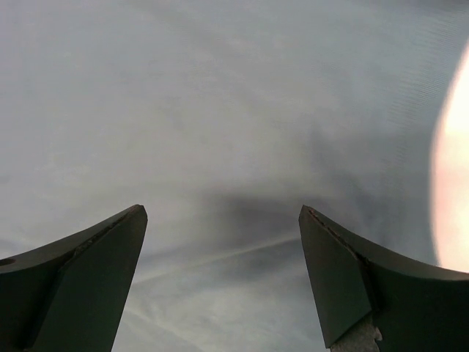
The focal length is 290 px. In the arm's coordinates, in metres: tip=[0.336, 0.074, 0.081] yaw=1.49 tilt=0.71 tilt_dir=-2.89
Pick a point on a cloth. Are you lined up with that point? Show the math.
Cloth: at (222, 115)
Where the gripper would land if lowered vertically: (252, 182)
Offset right in the image ≈ -0.023 m
Offset up in the image ≈ 0.049 m
Image right, in the arm's axes = (cos(yaw), sin(yaw)) = (cos(1.49), sin(1.49)) = (0.081, 0.997)
Image up, in the arm's axes = (-sin(yaw), cos(yaw)) = (-0.997, 0.081)
Move = offset right · image right + offset up · image up = -0.023 · (0.081, 0.997) + 0.049 · (-0.997, 0.081) = (-0.051, -0.019) m
Target = tip + move = (0.336, 0.074) + (-0.051, -0.019) = (0.285, 0.055) m
Length of the move = √((-0.051)² + (-0.019)²) = 0.054 m
Lined up (within 0.02 m)? 0.054 ≥ 0.02, so no
